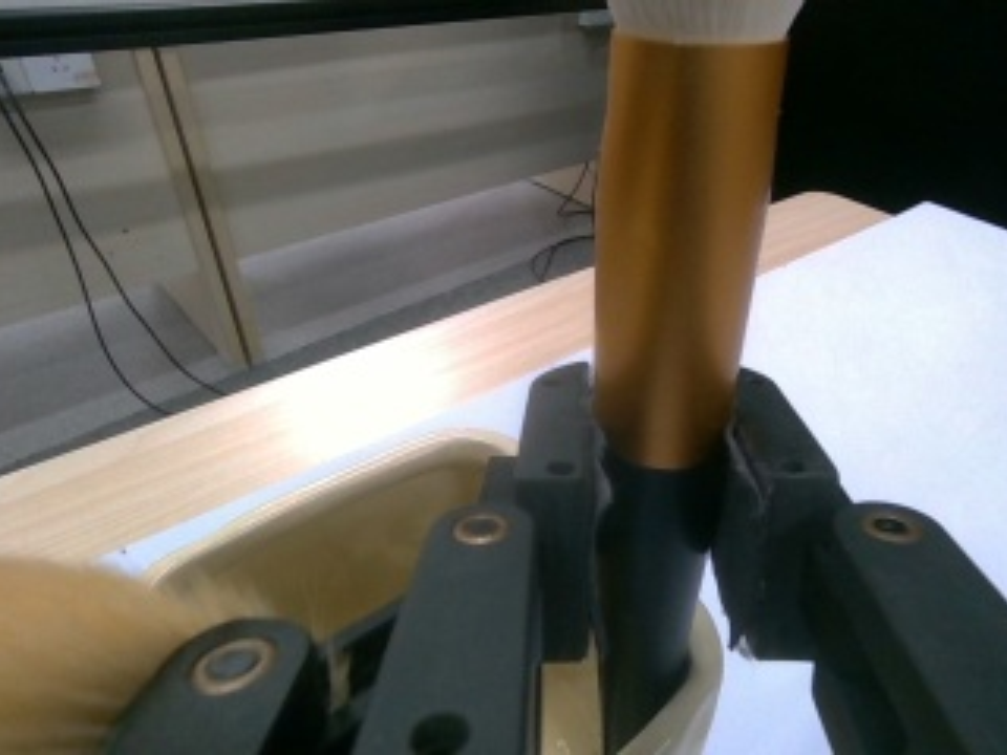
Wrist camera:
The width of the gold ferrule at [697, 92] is 1.8 centimetres.
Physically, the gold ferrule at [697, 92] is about 4.8 centimetres in length.
